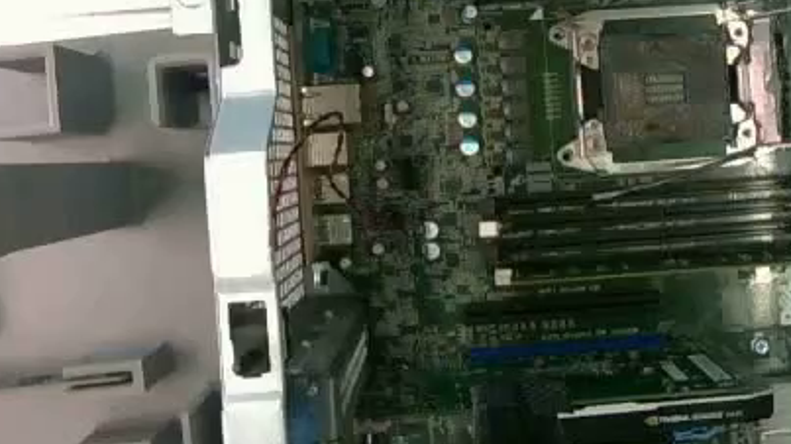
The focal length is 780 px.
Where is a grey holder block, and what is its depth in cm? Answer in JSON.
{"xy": [75, 79], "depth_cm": 34.2}
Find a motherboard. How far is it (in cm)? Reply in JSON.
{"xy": [631, 154], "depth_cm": 36.0}
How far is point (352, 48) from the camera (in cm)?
36.1
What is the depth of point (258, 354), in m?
0.205
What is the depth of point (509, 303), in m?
0.356
